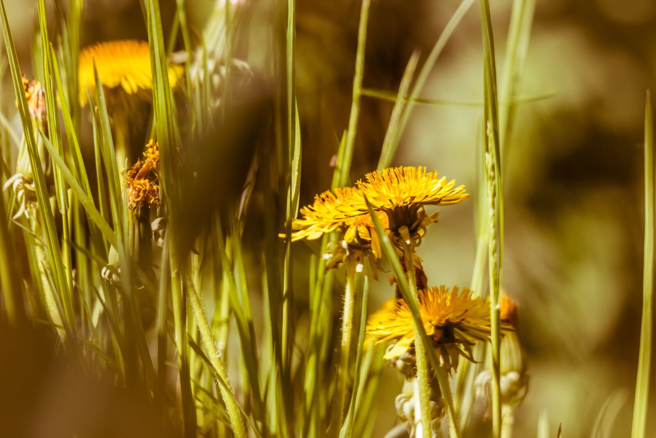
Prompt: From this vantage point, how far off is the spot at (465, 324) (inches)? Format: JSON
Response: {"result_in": 6.2}

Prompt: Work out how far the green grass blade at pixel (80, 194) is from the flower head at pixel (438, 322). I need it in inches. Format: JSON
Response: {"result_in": 4.1}

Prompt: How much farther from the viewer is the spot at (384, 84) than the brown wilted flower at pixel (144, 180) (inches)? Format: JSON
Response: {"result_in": 3.7}

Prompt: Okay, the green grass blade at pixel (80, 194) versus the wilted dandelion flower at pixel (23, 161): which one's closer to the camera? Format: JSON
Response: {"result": "green grass blade"}

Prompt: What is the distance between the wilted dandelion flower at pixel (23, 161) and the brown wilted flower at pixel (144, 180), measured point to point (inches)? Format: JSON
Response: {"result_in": 2.1}

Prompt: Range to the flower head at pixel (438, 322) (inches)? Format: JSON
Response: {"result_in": 6.1}

